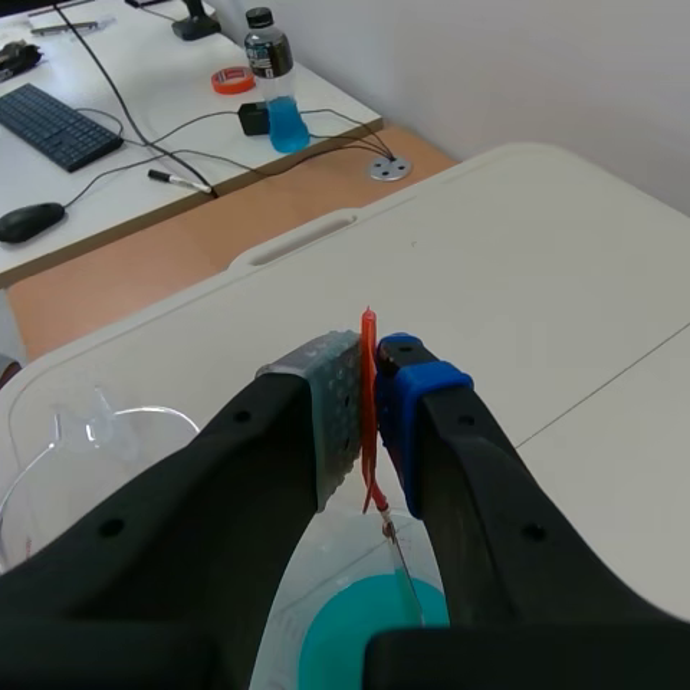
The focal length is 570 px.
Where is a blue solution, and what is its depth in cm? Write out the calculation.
Pixel: (291, 137)
Edges: (277, 98), (294, 151)
Span in the image = sqrt((294 - 277)^2 + (151 - 98)^2) = 56 px
Physical span: about 8.9 cm
Distance from the camera = focal length * physical span / span in the image = 570 * 8.9 / 56 = 90.6 cm
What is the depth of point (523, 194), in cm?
51.2
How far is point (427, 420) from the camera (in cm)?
9.4
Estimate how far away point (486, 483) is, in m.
0.074
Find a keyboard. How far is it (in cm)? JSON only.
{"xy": [61, 132], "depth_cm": 105.2}
